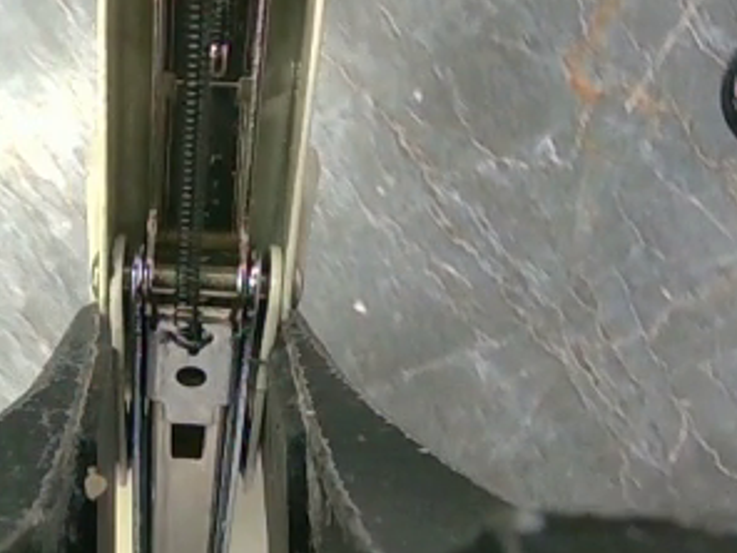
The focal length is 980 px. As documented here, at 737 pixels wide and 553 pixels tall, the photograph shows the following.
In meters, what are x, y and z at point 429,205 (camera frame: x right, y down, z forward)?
(0.017, -0.021, 0.283)

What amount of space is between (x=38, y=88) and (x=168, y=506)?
0.19 meters

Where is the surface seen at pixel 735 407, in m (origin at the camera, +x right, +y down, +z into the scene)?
(0.097, 0.034, 0.283)

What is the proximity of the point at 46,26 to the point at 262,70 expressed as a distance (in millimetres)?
205

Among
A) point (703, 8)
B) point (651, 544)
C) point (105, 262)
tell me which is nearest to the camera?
point (651, 544)

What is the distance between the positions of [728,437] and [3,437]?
23.3cm

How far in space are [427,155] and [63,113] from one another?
10.9cm

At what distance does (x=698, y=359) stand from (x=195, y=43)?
0.21m

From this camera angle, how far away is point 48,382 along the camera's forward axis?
109 millimetres

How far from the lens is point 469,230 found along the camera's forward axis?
11.15 inches

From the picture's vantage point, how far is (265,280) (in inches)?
4.69

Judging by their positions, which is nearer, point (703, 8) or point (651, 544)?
point (651, 544)

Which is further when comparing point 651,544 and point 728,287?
point 728,287

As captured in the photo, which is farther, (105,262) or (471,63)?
(471,63)

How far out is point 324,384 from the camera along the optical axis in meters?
0.11

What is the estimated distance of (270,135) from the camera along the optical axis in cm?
11.1

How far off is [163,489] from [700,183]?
0.643 ft

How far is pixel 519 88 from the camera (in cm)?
28.2

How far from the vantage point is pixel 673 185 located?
0.28 meters

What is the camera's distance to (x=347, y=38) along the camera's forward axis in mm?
283

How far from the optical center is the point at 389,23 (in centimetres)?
28.2

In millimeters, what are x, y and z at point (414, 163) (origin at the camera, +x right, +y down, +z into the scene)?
(12, -33, 283)

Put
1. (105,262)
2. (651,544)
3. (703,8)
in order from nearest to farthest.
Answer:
(651,544)
(105,262)
(703,8)
